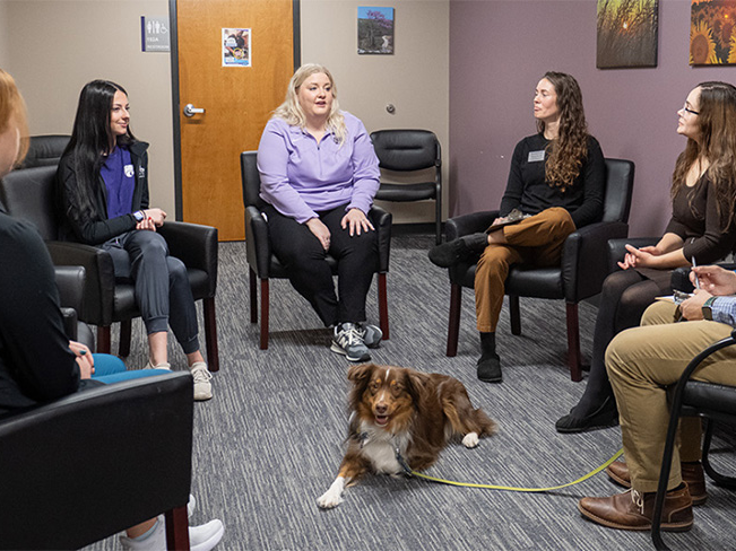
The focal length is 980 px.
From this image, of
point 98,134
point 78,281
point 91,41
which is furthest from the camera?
point 91,41

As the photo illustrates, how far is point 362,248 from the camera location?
14.3ft

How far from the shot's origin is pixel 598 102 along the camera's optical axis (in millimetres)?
5172

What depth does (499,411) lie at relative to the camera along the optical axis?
3.56 m

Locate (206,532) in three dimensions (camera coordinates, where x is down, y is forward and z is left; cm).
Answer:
(65, 250, 41)

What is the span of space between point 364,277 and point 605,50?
1826 millimetres

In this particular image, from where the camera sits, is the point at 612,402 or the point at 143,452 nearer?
the point at 143,452

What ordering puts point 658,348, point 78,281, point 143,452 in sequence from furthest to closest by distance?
point 78,281 > point 658,348 > point 143,452

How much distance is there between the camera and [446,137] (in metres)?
7.79

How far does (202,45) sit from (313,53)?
0.82 meters

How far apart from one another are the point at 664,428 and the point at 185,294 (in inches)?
78.3

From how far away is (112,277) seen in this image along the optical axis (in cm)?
358

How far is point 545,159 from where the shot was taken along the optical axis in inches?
169

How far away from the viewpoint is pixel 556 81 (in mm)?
4155

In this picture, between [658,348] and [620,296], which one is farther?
[620,296]

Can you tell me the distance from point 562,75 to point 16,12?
436cm

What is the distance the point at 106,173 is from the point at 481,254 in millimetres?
1542

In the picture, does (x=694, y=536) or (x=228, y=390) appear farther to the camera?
(x=228, y=390)

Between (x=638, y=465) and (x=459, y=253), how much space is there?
1628 mm

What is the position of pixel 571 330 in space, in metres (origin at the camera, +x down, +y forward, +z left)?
(0.22, 3.92, -0.81)

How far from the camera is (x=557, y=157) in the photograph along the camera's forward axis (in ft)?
13.7

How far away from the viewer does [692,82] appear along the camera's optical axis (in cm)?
431

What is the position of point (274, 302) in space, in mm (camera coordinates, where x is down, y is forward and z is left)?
(146, 5394, 514)
